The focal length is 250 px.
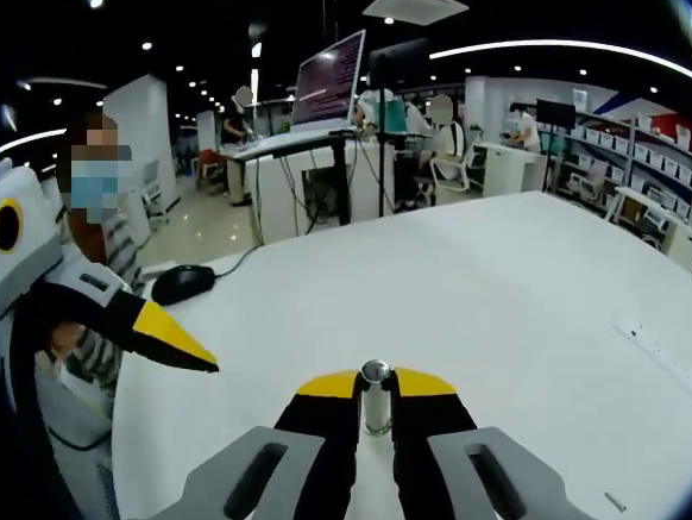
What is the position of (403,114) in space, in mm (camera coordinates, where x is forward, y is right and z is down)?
(1497, 376, -999)

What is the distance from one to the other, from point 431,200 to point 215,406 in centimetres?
227.3

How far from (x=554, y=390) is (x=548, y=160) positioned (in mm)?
3682

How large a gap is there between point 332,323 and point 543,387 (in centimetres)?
22.1

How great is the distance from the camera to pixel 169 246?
234.2 cm

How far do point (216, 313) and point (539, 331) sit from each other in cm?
37.4

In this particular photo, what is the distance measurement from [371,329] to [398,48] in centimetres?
189.5

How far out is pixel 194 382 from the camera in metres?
0.189

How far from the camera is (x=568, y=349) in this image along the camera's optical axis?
0.573ft

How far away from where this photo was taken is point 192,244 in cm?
231.6

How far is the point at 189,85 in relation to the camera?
3.514 meters

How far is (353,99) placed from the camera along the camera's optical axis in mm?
441

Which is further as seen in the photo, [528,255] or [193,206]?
[193,206]

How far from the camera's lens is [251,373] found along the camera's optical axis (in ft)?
0.668

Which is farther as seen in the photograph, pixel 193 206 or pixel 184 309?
pixel 193 206

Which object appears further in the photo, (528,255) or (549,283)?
(528,255)

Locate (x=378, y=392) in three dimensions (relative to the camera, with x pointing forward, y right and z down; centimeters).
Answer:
(10.8, 1.4, 6.3)

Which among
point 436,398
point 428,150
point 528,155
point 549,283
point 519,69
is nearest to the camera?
point 436,398

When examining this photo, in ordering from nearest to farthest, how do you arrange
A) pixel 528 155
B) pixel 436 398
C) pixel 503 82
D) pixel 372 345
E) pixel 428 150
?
1. pixel 436 398
2. pixel 372 345
3. pixel 428 150
4. pixel 528 155
5. pixel 503 82

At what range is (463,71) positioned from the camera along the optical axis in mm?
4214

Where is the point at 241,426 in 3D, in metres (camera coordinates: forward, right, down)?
(0.156, -0.086, 0.130)

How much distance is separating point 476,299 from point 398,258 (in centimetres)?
12.9

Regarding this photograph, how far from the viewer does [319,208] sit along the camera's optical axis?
2153 mm
